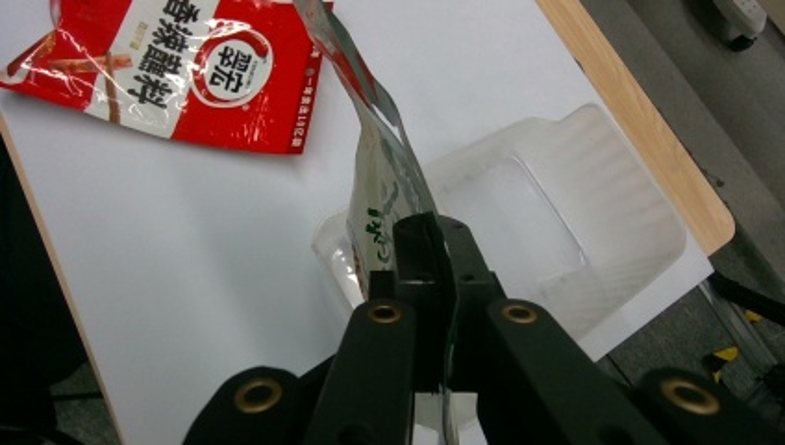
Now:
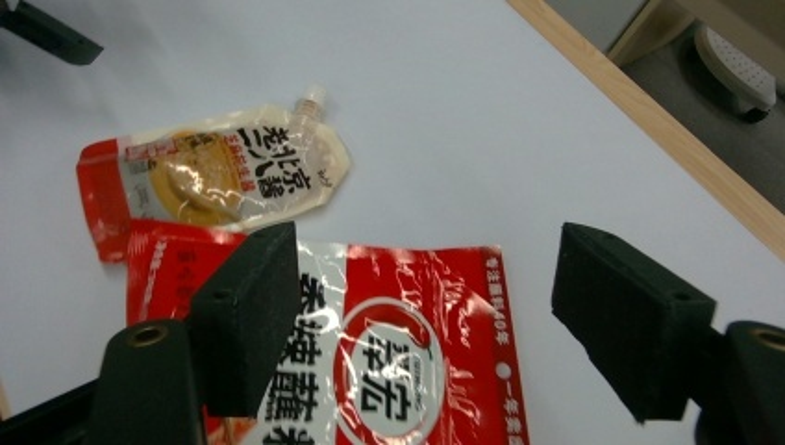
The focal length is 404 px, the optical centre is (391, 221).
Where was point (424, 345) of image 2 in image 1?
[263, 56]
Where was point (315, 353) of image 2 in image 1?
[184, 46]
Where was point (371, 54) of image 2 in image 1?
out of view
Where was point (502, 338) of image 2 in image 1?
[315, 54]
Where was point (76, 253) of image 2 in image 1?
out of view
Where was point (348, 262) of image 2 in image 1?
[221, 1]
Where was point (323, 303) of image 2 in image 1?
[195, 19]
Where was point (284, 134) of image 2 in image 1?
out of view
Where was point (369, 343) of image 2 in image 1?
[224, 50]
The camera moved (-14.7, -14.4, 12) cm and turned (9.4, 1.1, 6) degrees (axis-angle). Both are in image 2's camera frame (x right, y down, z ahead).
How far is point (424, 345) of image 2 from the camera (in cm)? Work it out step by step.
Same point in image 1: (263, 56)
Lens distortion: small
Without the rotation = (263, 56) rotated by (-9.4, -1.1, -6) degrees = (248, 142)
Parallax in y = 142 - 345 = -203 px
Pixels from centre = 142 - 221 = -79 px
Depth = (focal length * move down - pixels from centre * move ahead) / parallax = (404 * (-14.4) - (-79) * 12) / (-203) = (-5817.6 - (-948)) / (-203) = -4869.6 / (-203) = 24.0 cm
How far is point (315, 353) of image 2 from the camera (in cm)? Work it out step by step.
Same point in image 1: (184, 46)
Lens distortion: small
Without the rotation = (184, 46) rotated by (-9.4, -1.1, -6) degrees = (172, 140)
Parallax in y = 140 - 353 = -213 px
Pixels from centre = 140 - 221 = -81 px
Depth = (focal length * move down - pixels from centre * move ahead) / parallax = (404 * (-14.4) - (-81) * 12) / (-213) = (-5817.6 - (-972)) / (-213) = -4845.6 / (-213) = 22.7 cm
